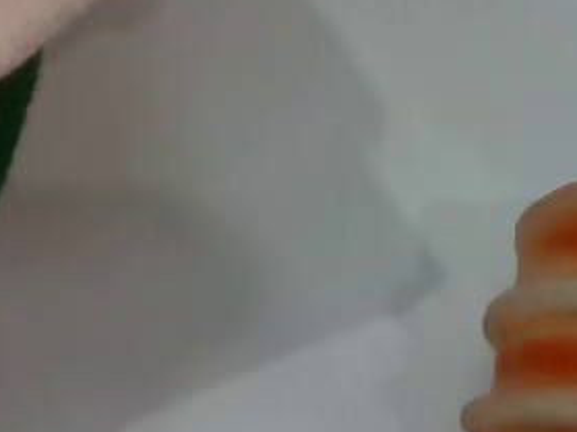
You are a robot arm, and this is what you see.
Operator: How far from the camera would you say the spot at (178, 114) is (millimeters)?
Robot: ~264 mm
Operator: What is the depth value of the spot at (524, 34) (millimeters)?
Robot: ~277 mm
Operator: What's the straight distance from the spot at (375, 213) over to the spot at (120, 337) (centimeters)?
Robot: ~5.6 cm
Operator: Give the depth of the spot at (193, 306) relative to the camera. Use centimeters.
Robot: ~24.2 cm
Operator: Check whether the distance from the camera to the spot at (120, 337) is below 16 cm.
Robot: nope
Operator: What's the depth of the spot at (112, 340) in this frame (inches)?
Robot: ~9.4 in
